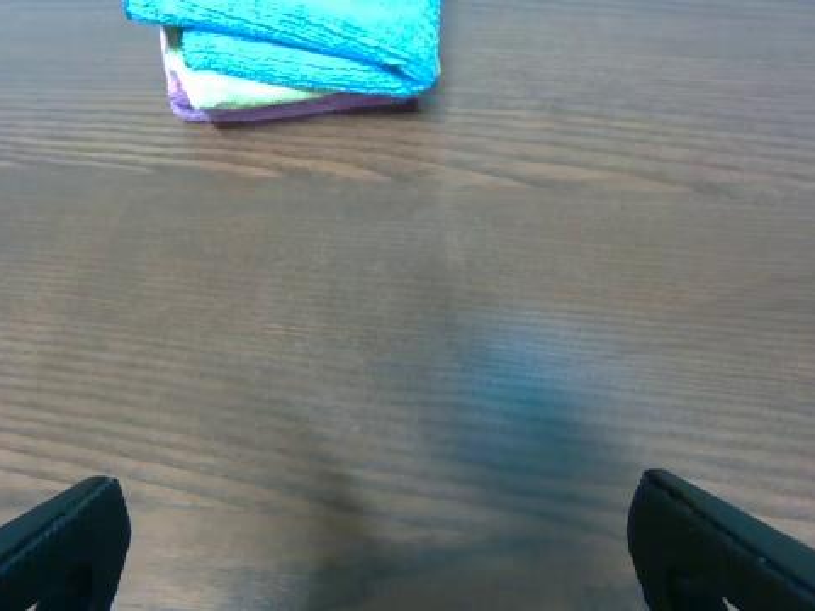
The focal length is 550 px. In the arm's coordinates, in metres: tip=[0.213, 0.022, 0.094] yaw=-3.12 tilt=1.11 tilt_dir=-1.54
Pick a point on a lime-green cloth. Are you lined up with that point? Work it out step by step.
Lime-green cloth: at (218, 92)
Going straight down, the gripper lands at: (370, 605)
Error right in the image ≈ -0.082 m
Error up in the image ≈ 0.238 m
Image right, in the arm's axes = (cos(yaw), sin(yaw)) = (cos(-3.12), sin(-3.12)) = (-1.000, -0.022)
Image up, in the arm's axes = (-sin(yaw), cos(yaw)) = (0.022, -1.000)
Move = error right × image right + error up × image up = -0.082 × (-1.000, -0.022) + 0.238 × (0.022, -1.000) = (0.087, -0.236) m
Target = tip + move = (0.213, 0.022) + (0.087, -0.236) = (0.300, -0.214) m
Length of the move = √(0.087² + (-0.236)²) = 0.252 m
Lined up (within 0.02 m)? 0.252 ≥ 0.02, so no
